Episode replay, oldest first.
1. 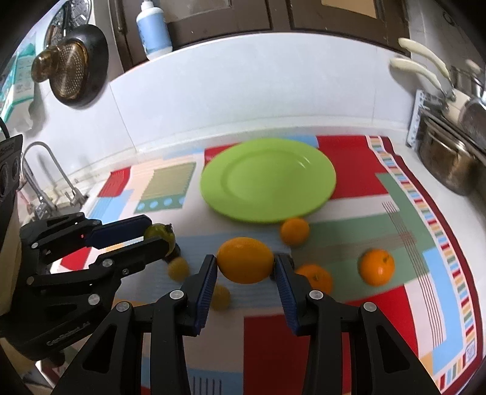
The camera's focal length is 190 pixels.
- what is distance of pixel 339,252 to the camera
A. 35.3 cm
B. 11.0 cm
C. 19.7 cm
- C. 19.7 cm
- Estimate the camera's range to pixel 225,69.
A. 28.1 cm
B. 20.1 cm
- A. 28.1 cm
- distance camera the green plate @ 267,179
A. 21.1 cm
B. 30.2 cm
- B. 30.2 cm
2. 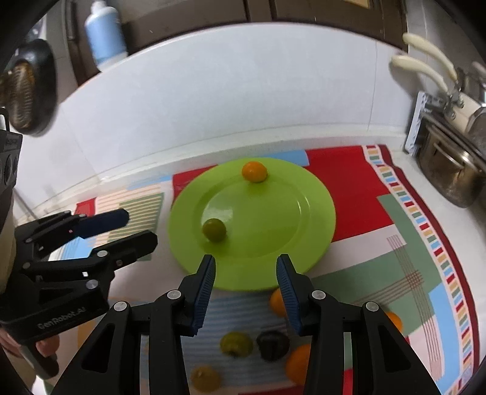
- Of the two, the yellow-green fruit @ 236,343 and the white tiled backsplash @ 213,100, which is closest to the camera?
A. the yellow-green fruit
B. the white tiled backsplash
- A. the yellow-green fruit
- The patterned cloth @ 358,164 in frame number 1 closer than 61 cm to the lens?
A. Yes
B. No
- A. Yes
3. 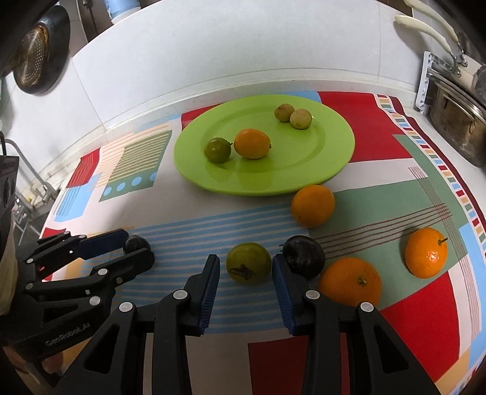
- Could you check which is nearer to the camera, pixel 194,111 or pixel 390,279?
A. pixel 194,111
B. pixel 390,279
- B. pixel 390,279
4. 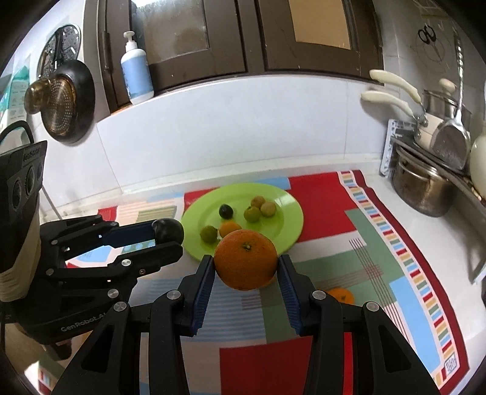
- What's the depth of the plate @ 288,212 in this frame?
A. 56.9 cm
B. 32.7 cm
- B. 32.7 cm
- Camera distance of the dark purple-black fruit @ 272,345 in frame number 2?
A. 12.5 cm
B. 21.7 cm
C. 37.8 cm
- A. 12.5 cm
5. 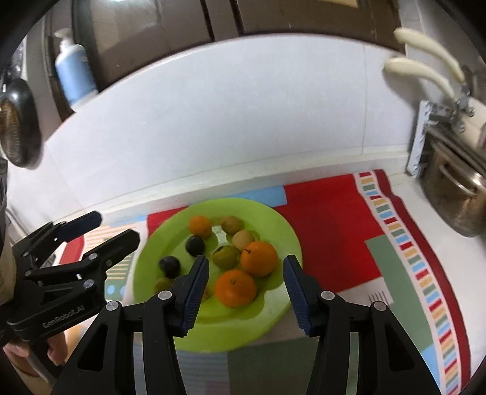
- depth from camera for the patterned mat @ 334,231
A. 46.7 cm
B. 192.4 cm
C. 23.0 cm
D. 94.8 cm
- C. 23.0 cm
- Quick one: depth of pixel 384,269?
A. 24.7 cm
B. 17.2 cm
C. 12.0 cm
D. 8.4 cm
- B. 17.2 cm
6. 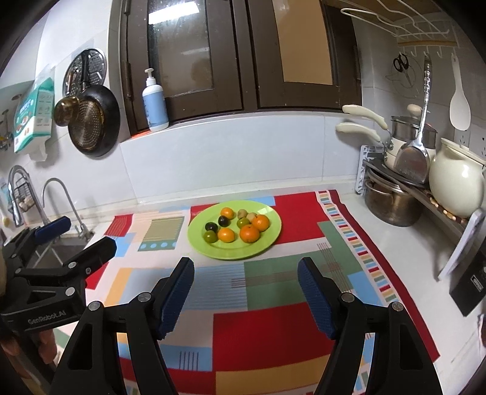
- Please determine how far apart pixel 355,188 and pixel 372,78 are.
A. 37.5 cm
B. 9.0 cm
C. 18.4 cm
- A. 37.5 cm
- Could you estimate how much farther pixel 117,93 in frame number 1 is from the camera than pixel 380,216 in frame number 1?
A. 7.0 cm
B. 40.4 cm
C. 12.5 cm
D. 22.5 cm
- A. 7.0 cm
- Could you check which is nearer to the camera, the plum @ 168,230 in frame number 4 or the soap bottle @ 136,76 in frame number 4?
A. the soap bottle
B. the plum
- B. the plum
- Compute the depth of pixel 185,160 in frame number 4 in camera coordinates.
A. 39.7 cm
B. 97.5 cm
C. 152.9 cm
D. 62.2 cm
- A. 39.7 cm
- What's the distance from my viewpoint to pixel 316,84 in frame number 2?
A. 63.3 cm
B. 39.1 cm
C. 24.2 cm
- C. 24.2 cm
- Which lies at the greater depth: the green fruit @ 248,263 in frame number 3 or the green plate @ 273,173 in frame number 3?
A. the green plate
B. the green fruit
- A. the green plate
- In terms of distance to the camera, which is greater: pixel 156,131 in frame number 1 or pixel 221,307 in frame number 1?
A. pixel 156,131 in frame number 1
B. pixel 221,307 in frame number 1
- A. pixel 156,131 in frame number 1
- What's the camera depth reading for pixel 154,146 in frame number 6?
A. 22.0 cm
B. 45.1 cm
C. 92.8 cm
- B. 45.1 cm
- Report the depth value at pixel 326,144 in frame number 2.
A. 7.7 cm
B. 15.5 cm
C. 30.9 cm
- C. 30.9 cm
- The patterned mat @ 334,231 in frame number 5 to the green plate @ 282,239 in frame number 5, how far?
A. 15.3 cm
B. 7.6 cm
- B. 7.6 cm
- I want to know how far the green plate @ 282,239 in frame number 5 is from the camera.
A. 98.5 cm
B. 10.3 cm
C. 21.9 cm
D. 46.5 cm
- C. 21.9 cm
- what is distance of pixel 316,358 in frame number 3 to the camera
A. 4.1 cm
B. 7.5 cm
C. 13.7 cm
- A. 4.1 cm
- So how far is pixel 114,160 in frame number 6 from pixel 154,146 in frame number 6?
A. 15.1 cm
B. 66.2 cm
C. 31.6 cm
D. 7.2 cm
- A. 15.1 cm
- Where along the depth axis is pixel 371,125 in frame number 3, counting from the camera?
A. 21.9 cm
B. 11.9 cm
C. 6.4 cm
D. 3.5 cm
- A. 21.9 cm
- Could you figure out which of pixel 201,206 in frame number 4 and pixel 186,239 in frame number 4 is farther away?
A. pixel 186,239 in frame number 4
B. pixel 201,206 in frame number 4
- B. pixel 201,206 in frame number 4
